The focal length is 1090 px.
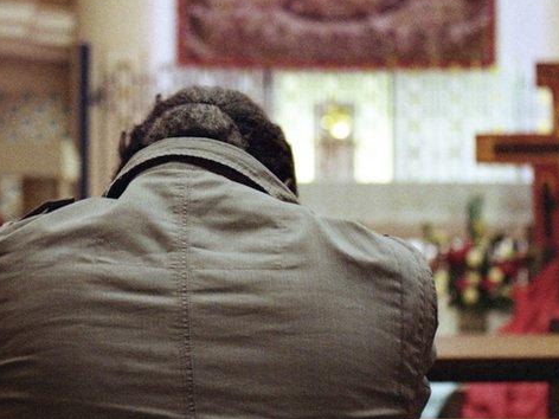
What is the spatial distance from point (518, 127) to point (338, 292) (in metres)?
9.84

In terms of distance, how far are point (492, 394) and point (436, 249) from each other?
3860mm

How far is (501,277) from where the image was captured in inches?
232

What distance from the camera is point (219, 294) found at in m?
1.26

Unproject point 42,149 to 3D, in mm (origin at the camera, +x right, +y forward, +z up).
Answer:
(-1572, 7176, 397)

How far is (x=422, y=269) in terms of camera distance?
1349mm

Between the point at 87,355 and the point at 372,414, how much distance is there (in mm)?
344

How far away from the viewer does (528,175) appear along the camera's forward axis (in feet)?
36.0

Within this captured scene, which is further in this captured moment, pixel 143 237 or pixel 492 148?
pixel 492 148

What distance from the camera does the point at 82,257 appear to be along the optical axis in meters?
1.28

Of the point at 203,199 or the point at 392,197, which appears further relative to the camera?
the point at 392,197

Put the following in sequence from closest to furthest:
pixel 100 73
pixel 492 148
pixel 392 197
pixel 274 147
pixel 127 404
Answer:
pixel 127 404 → pixel 274 147 → pixel 492 148 → pixel 392 197 → pixel 100 73

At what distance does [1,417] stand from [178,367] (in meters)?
0.24

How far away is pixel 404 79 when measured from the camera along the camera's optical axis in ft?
37.4

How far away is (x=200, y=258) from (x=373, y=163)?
35.8 feet

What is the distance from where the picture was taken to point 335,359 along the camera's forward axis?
4.16 feet

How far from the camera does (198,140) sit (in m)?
1.42

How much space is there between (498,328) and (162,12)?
20.3 feet

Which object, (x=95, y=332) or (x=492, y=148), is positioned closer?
(x=95, y=332)

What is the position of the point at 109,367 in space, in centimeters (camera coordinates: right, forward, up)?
(-20, 124, -18)

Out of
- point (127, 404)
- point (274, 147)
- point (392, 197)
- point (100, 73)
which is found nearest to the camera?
point (127, 404)

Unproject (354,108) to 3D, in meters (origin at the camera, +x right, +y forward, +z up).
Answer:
(0.81, 11.98, 1.09)

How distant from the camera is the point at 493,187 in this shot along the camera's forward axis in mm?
8821
